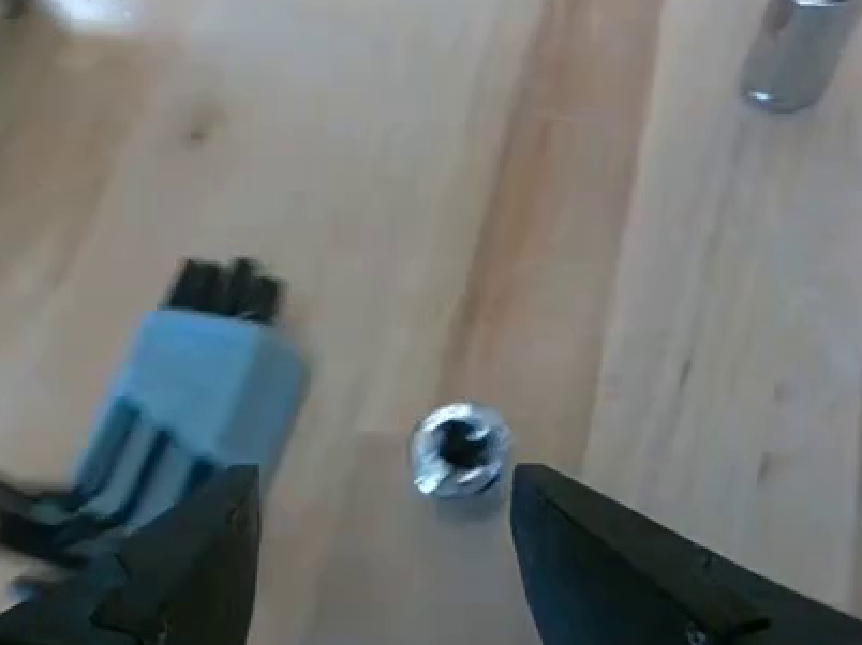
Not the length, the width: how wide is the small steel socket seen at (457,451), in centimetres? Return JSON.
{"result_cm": 1.7}
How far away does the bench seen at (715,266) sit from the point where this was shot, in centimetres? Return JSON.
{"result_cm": 13.9}
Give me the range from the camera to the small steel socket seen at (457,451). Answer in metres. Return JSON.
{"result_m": 0.119}
